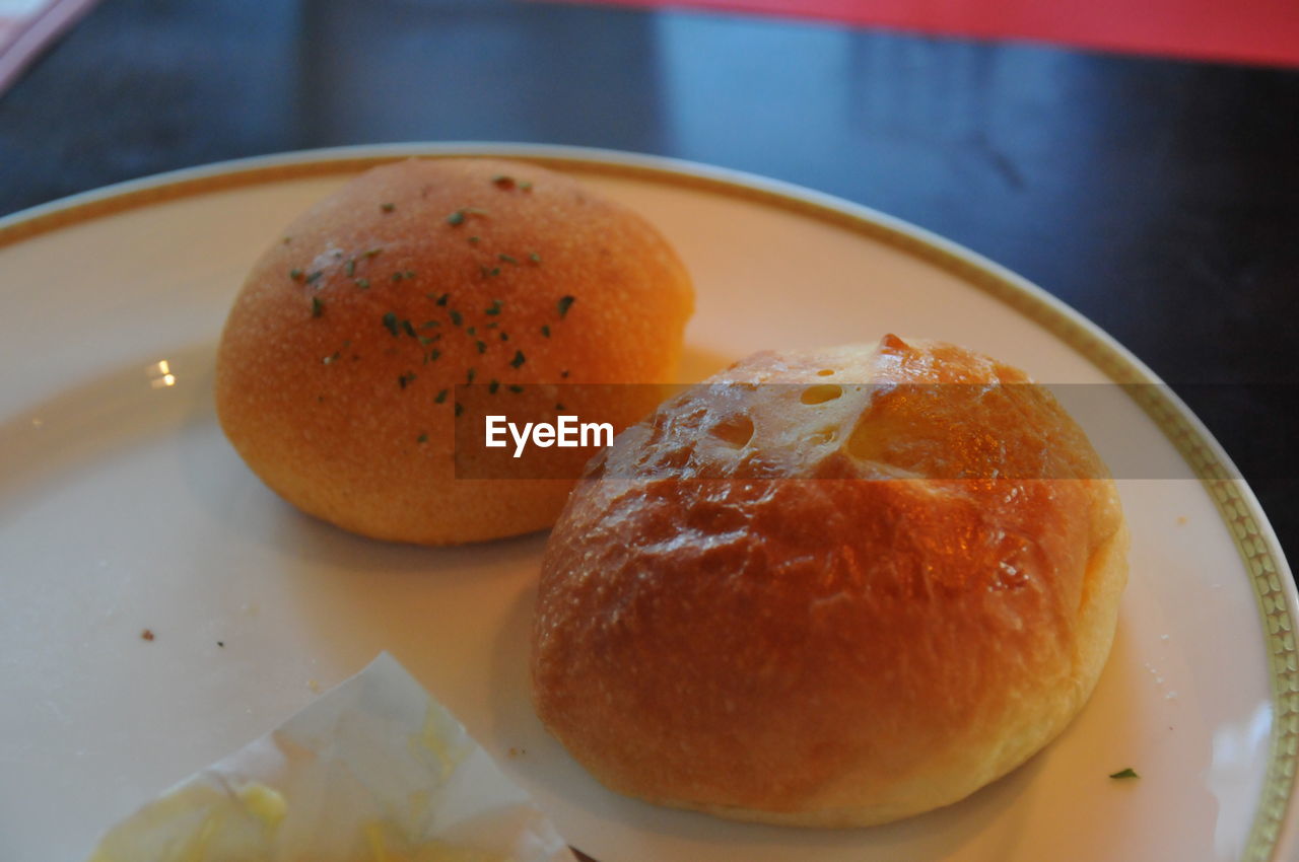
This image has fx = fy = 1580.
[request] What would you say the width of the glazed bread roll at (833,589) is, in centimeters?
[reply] 7.5 cm
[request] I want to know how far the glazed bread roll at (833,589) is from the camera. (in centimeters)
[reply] 19.1 cm
